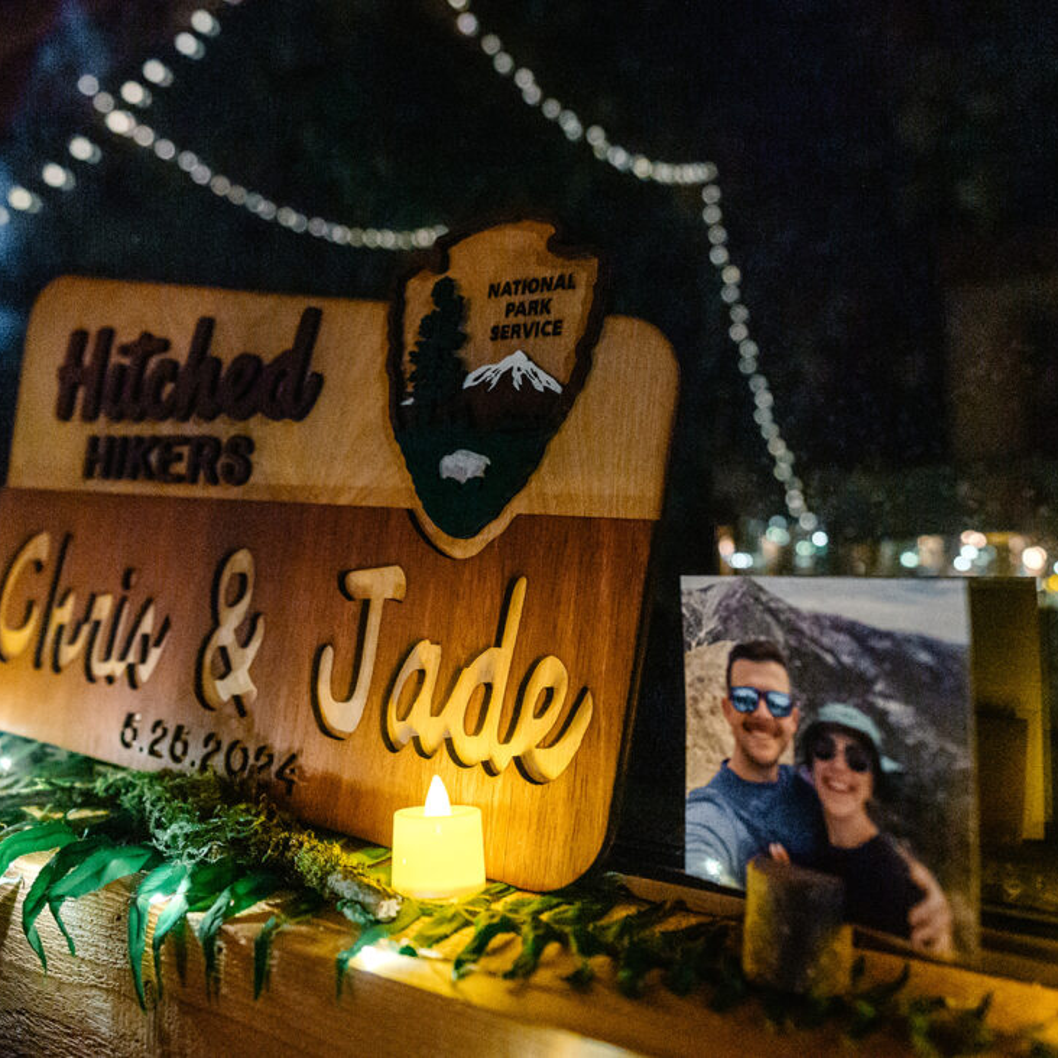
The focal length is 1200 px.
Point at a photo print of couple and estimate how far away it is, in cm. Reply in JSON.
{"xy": [837, 743], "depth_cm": 40.2}
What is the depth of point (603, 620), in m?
0.470
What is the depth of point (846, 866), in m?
0.398
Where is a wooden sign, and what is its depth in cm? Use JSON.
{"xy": [330, 544], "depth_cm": 54.9}
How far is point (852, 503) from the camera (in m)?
0.554
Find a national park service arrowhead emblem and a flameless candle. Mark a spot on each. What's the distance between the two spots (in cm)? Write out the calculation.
National park service arrowhead emblem: at (489, 372), depth ≈ 50.9 cm
Flameless candle: at (438, 849), depth ≈ 44.3 cm
Difference in the image plane ≈ 18.5 cm
Depth difference = 50.9 − 44.3 = 6.6 cm
Total distance = √(difference in the image plane² + depth difference²) = √(18.5² + 6.6²) = 19.6 cm
